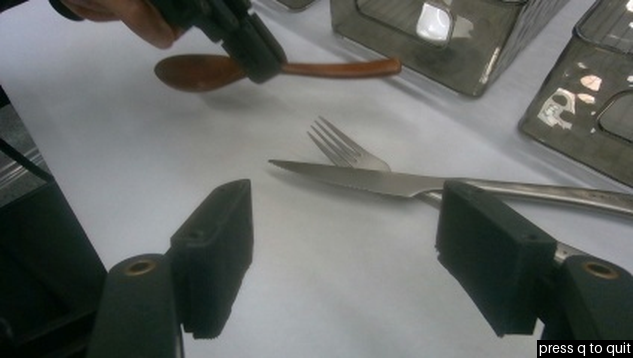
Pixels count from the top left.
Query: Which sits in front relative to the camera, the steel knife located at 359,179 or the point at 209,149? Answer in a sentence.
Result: That's the steel knife located at 359,179.
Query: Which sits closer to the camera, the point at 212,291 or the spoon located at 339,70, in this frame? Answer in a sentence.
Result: The closer one is the point at 212,291.
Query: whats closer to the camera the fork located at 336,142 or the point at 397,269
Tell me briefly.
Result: The point at 397,269, by the look of it.
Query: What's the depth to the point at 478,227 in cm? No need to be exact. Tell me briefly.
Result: 8 cm.
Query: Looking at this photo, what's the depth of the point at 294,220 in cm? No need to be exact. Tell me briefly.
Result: Maybe 21 cm.
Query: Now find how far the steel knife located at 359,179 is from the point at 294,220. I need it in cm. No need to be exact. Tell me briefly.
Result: Roughly 5 cm.
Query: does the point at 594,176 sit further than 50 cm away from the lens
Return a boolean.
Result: false
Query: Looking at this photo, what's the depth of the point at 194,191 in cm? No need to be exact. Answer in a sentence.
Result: It's about 23 cm away.
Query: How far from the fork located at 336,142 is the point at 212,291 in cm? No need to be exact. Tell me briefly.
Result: Around 18 cm, point to point.
